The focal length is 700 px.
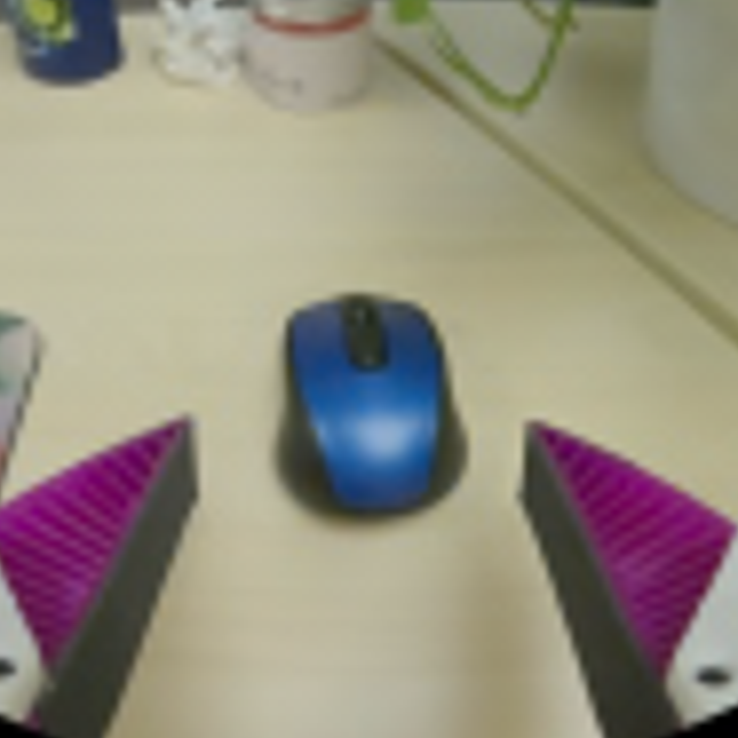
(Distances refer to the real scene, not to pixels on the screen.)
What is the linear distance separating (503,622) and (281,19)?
29.6 centimetres

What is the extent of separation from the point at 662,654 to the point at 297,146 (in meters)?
0.316

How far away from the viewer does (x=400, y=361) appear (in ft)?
0.751

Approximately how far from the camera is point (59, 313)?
27.8 cm

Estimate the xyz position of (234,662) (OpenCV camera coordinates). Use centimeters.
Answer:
(-4.1, 9.6, 20.3)

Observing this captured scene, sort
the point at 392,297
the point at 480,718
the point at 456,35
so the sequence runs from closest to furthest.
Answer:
the point at 480,718, the point at 392,297, the point at 456,35

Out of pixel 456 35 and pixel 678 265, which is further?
pixel 456 35

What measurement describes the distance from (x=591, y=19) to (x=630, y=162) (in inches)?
7.04

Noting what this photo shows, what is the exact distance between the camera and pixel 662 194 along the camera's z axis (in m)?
0.337

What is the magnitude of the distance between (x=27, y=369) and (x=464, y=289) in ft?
0.605

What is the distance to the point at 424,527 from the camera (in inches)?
9.21

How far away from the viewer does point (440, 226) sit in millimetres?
317

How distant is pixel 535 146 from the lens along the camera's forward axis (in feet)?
1.167

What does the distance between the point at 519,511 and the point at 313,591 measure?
75 mm

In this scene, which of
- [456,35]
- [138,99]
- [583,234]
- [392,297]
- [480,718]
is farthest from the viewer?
[456,35]

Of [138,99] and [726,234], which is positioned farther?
[138,99]

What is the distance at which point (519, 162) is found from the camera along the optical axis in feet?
1.141

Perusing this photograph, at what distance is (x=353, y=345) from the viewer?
23.3cm

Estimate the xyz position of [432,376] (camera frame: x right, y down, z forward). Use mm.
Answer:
(20, 3, 226)

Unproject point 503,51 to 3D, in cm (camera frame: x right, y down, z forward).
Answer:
(9.1, -20.4, 41.6)

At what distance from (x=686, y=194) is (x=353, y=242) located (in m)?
0.178

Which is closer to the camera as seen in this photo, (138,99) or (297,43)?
(297,43)

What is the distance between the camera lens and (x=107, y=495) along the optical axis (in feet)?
0.436
